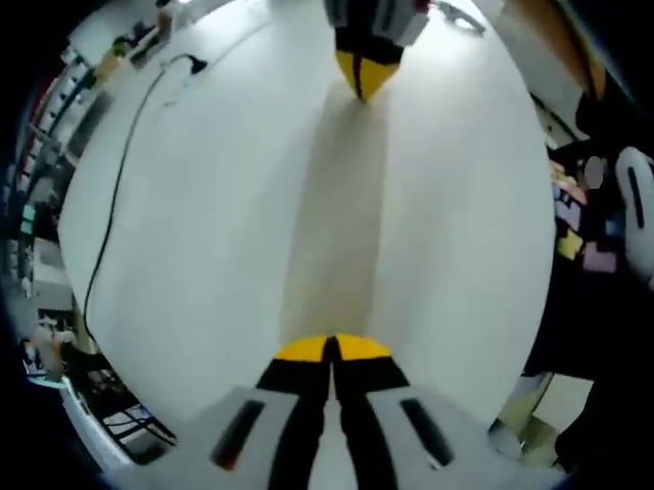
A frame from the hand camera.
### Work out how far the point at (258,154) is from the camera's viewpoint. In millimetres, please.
185 millimetres

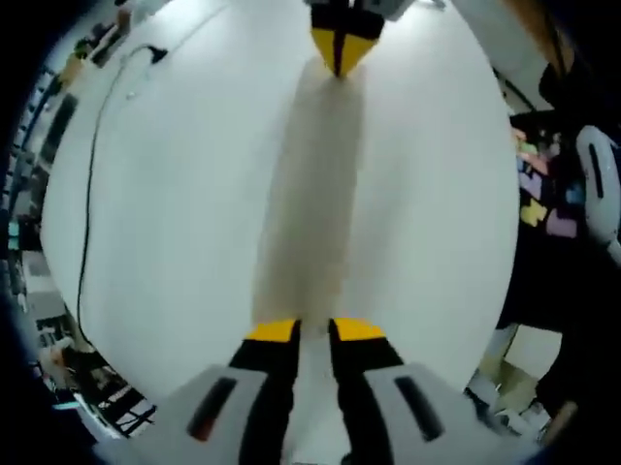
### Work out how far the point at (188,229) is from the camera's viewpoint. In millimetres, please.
156 millimetres

